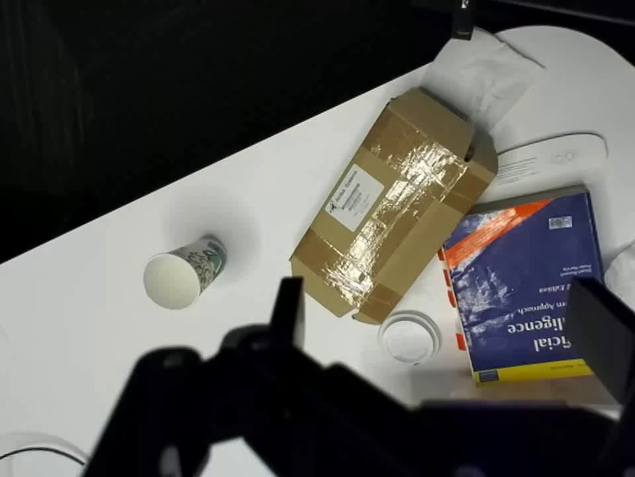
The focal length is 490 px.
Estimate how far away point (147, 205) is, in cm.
77.0
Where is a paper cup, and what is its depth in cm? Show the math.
Pixel: (184, 269)
Opposite edges: (146, 291), (226, 259)
Apparent size = √((226 - 146)² + (291 - 259)²) = 86 px
Physical size ≈ 12.2 cm
Depth = focal length × physical size / apparent size = 490 × 12.2 / 86 = 69.5 cm
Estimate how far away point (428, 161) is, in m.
0.59
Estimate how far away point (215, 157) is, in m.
1.59
